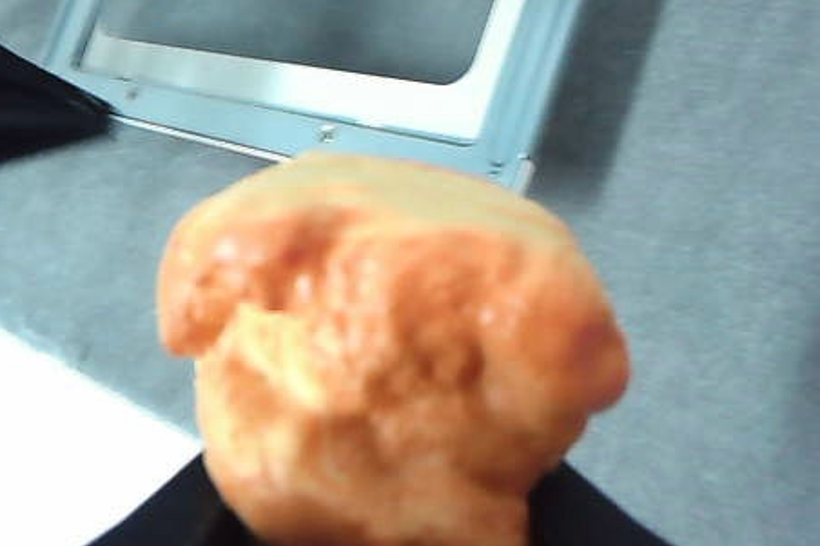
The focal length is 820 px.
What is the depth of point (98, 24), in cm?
47.8
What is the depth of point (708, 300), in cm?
26.6
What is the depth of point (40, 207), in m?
0.473
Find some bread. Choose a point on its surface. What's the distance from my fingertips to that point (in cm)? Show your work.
Where the fingertips would meet: at (376, 424), depth ≈ 12.3 cm
Bread: at (385, 376), depth ≈ 7.6 cm
Forward = object depth - fingertip depth = 7.6 - 12.3 = -4.7 cm
Right of the fingertips ≈ 0.0 cm
Down from the fingertips ≈ -1.6 cm
Distance = sqrt(forward^2 + right^2 + down^2) = sqrt((-4.7)^2 + 0.0^2 + (-1.6)^2) = 5.0 cm
